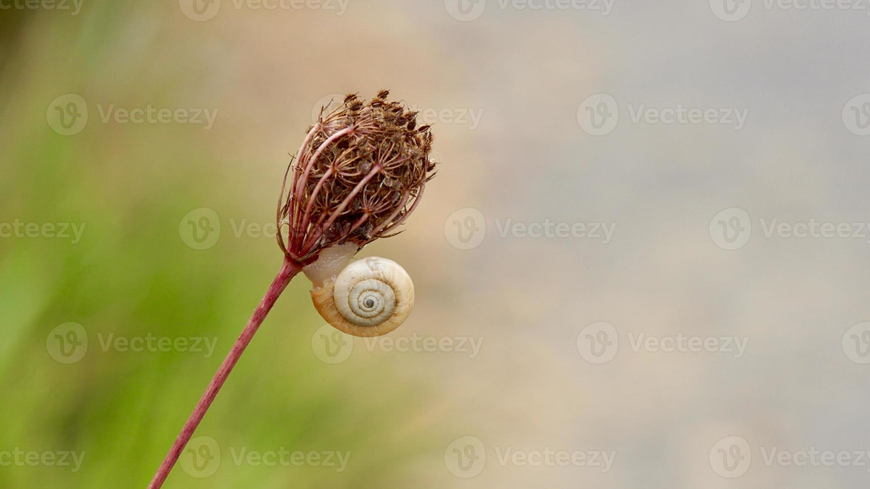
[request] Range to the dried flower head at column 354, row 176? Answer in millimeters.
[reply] I'd say 147 millimeters.
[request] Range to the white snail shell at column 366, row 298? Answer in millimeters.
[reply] I'd say 153 millimeters.
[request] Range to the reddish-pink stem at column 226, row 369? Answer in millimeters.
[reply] I'd say 134 millimeters.
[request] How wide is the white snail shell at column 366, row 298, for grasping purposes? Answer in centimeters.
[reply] 1.7 centimeters wide.
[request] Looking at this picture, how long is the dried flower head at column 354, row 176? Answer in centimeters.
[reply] Around 3.1 centimeters long.
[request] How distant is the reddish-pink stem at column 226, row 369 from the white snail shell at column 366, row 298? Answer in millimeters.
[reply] About 28 millimeters.
